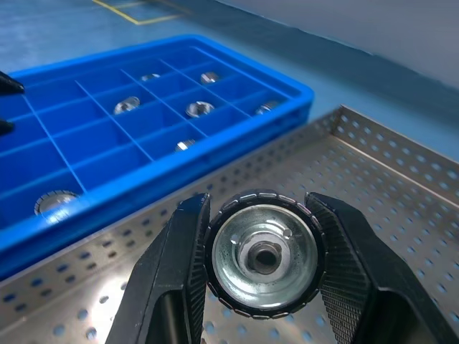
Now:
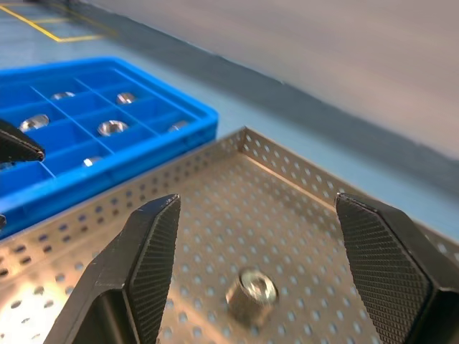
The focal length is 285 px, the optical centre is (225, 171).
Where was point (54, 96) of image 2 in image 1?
[142, 78]
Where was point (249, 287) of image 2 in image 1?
hidden
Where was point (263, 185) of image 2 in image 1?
[362, 173]
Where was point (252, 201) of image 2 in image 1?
[351, 190]
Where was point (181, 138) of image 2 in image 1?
[275, 120]
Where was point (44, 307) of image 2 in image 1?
hidden
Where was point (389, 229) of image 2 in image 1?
on the gripper
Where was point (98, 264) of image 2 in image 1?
on the gripper
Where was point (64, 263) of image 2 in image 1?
hidden
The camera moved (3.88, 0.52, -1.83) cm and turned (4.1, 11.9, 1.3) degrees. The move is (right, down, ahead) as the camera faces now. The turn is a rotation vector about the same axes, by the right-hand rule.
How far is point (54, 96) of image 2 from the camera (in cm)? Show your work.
Same point in image 1: (142, 78)
Lens distortion: small
Corrected for the turn = (142, 78) rotated by (-4.1, -11.9, -1.3) degrees = (73, 96)
Shift in x = 73 - 54 = 19 px
Pixels from centre = 73 - 225 = -152 px
Depth = (focal length * move right - pixels from centre * move ahead) / shift = (285 * 3.88 - (-152) * (-1.83)) / 19 = (1105.8 - 278.16) / 19 = 827.64 / 19 = 43.6 cm
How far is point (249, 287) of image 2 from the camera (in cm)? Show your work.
Same point in image 1: hidden, so can't triangulate
Depth ≈ 22.0 cm
